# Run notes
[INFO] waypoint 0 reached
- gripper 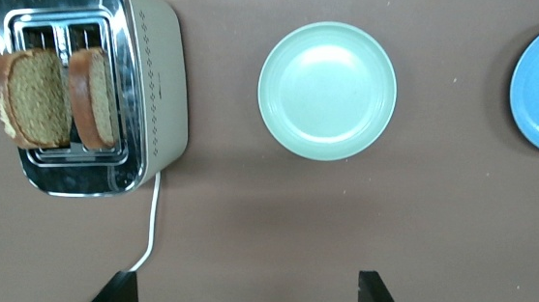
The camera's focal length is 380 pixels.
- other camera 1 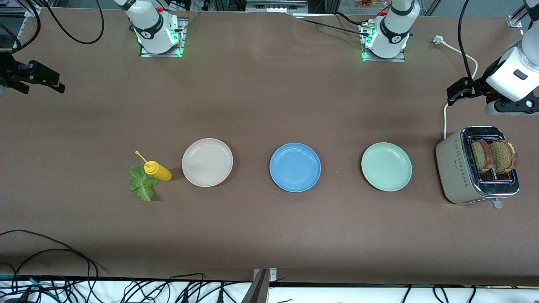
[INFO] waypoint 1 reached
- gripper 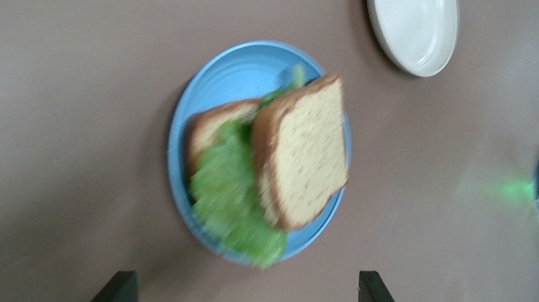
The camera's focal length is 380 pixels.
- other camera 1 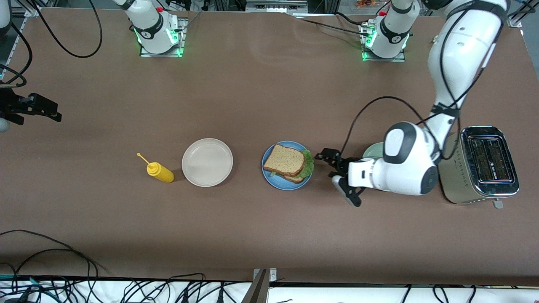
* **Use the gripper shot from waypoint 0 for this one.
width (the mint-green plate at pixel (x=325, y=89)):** 20.0 centimeters.
